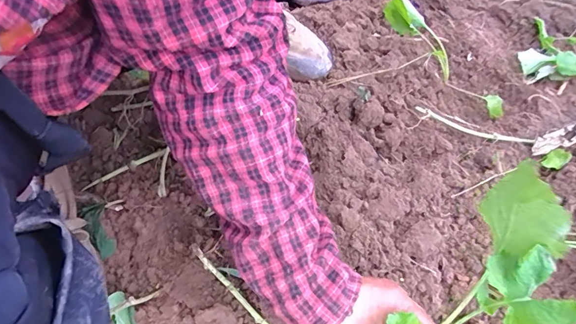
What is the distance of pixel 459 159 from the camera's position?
0.54 meters

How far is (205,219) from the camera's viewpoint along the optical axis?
50.0 cm

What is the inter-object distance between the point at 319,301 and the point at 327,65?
0.38 meters

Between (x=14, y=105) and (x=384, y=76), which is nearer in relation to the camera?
(x=14, y=105)

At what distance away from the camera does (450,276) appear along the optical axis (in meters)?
0.45

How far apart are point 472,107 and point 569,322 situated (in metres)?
0.46

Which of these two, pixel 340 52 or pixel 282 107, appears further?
pixel 340 52

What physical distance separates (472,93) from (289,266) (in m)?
0.47

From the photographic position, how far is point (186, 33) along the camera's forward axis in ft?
0.80

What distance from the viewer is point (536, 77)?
646 mm

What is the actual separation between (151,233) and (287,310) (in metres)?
0.24

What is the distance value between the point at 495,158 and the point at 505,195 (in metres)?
0.27

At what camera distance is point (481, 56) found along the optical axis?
0.64m

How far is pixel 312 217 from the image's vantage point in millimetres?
327

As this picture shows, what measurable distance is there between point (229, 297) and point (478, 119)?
1.511 feet

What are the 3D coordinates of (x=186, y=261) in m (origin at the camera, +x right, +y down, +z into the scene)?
(-0.122, 0.119, 0.472)

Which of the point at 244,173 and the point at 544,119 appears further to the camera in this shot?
the point at 544,119

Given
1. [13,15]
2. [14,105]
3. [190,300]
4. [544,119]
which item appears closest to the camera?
[13,15]

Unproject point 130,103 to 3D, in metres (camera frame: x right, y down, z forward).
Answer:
(-0.203, -0.076, 0.505)

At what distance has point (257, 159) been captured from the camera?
29.9 cm

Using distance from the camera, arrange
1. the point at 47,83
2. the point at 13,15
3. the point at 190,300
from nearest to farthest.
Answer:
the point at 13,15 → the point at 47,83 → the point at 190,300

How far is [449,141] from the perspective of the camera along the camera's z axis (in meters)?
0.57

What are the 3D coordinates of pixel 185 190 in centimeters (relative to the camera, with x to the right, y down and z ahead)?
(-13.2, 3.7, 50.6)
